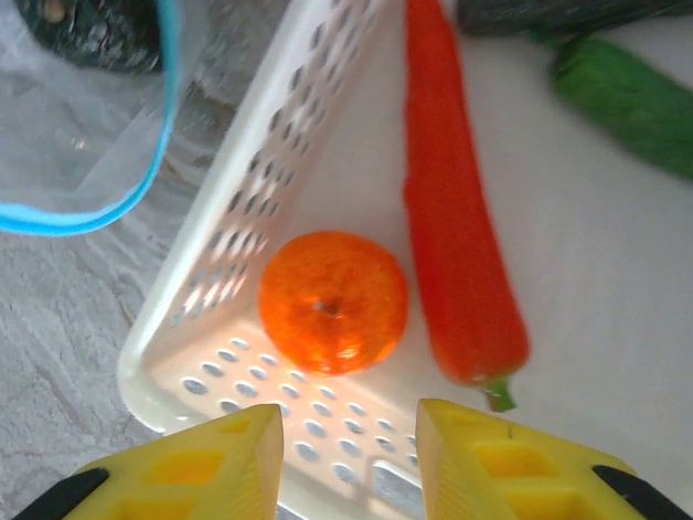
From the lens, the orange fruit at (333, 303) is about 6.4 inches away.
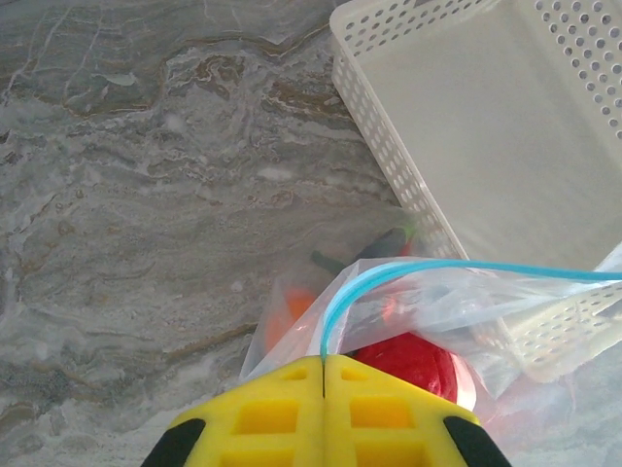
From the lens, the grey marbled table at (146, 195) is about 14.2 inches away.
